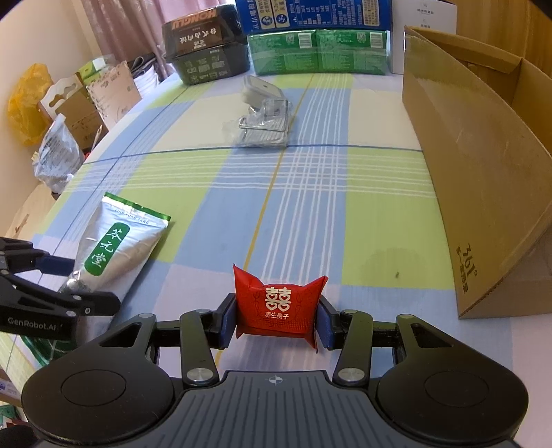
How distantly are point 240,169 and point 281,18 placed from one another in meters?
0.33

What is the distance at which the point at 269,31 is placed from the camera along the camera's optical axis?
14.40 inches

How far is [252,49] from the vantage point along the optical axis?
1.305 feet

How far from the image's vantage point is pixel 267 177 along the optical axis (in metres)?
0.26

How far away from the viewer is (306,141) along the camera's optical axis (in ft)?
0.95

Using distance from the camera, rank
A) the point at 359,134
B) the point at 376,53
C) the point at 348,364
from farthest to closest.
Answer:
the point at 376,53 → the point at 359,134 → the point at 348,364

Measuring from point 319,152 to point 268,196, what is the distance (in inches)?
3.26

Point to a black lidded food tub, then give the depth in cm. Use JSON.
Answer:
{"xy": [206, 51], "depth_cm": 41.1}

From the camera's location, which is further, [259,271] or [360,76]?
[360,76]

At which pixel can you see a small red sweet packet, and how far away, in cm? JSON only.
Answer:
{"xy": [277, 308], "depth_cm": 12.2}

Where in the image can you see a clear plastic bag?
(263, 129)

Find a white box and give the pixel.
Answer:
(428, 20)

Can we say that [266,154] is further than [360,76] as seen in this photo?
No

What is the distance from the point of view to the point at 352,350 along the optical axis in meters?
0.07

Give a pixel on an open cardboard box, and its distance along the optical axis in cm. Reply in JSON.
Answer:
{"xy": [483, 179], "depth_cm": 11.6}

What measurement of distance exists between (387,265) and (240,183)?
0.17 meters

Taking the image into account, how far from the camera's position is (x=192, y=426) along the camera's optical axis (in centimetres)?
4.0

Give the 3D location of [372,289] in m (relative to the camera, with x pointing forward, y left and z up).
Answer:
(0.173, -0.070, -0.036)

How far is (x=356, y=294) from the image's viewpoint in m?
0.17

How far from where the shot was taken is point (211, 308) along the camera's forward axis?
0.18 m

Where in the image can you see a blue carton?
[314, 15]

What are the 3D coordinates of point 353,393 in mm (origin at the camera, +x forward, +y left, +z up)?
(50, -18, -36)

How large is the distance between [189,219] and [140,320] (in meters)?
0.18
